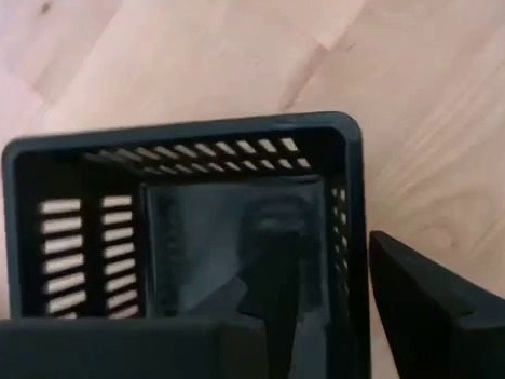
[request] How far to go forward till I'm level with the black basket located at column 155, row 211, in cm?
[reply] 5.3 centimeters
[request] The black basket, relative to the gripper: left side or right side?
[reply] left
